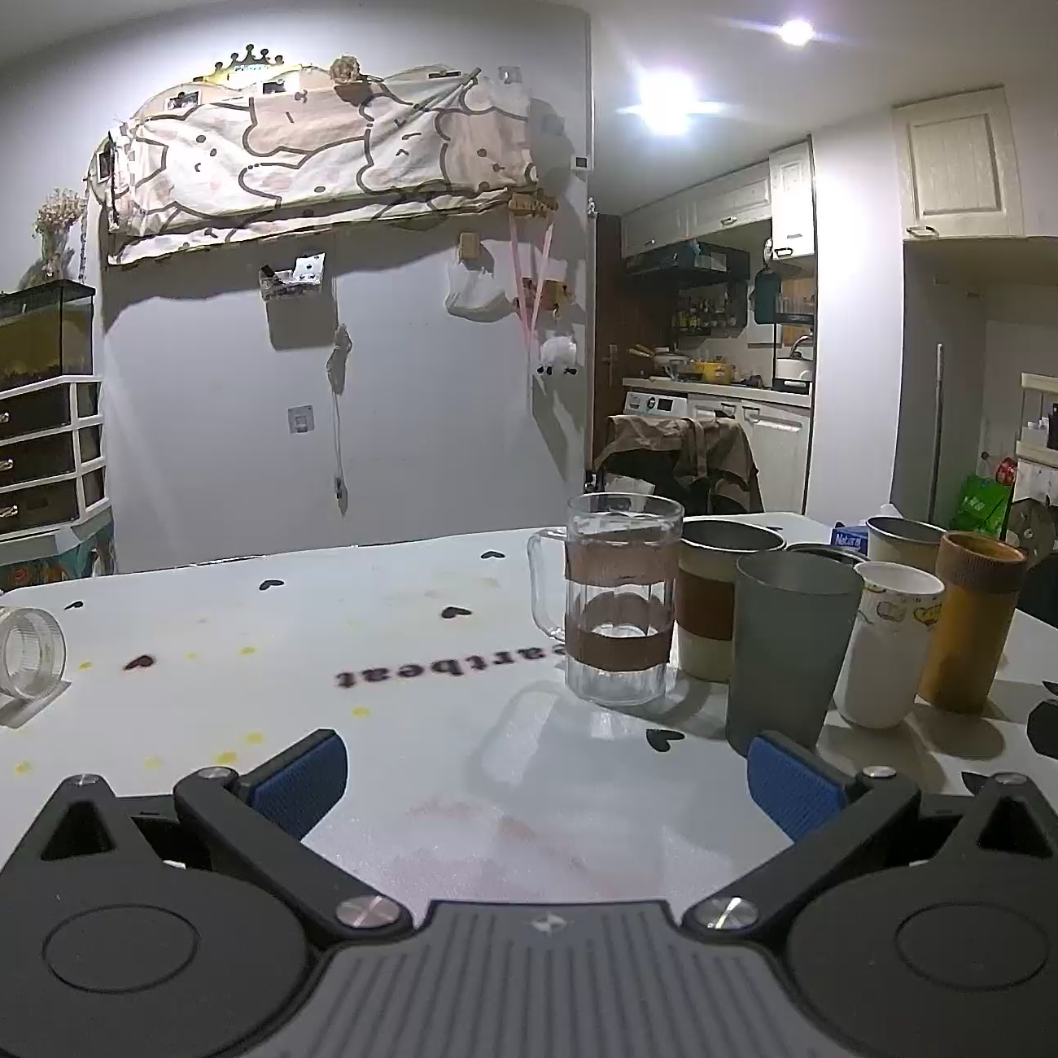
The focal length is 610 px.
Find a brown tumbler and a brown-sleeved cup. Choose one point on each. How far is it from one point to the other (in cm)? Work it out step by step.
Brown tumbler: pixel (980, 570), depth ≈ 34.0 cm
Brown-sleeved cup: pixel (704, 637), depth ≈ 42.2 cm
Difference across the image ≈ 18.9 cm
Depth difference = 42.2 − 34.0 = 8.2 cm
Straight-line distance = √(difference across the image² + depth difference²) = √(18.9² + 8.2²) = 20.6 cm
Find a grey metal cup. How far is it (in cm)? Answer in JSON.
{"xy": [794, 601], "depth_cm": 30.0}
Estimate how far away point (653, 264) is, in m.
2.93
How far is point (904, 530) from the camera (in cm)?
48.1
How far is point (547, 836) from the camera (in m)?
0.29
